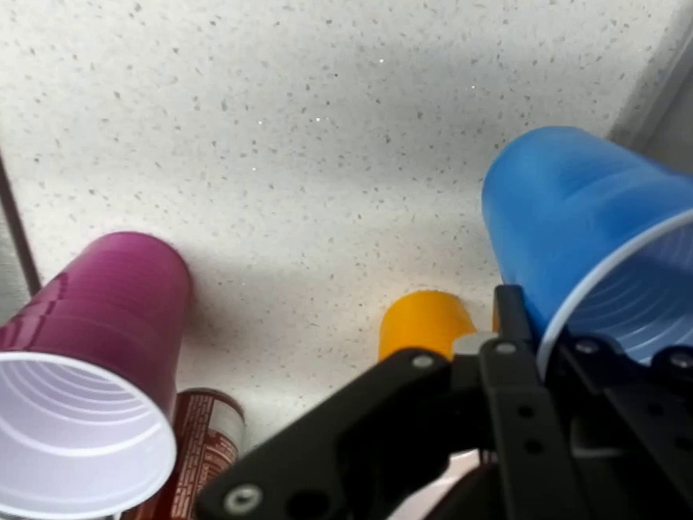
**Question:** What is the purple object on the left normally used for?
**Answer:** It is a cup, normally used for holding drinks.

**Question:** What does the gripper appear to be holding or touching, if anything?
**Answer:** The gripper overlaps the blue cup in the view, but it isn't clear whether it is actually holding it.

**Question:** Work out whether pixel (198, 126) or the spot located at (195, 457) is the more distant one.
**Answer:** the spot located at (195, 457)

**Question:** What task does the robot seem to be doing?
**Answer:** It seems to be handling or sorting cups and other items on a speckled surface.

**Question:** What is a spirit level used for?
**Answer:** It is used to check whether a surface is perfectly horizontal or vertical.

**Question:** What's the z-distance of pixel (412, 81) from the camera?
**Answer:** about 28 cm

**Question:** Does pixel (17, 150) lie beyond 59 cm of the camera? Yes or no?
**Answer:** no

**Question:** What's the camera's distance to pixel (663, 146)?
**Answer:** about 29 cm

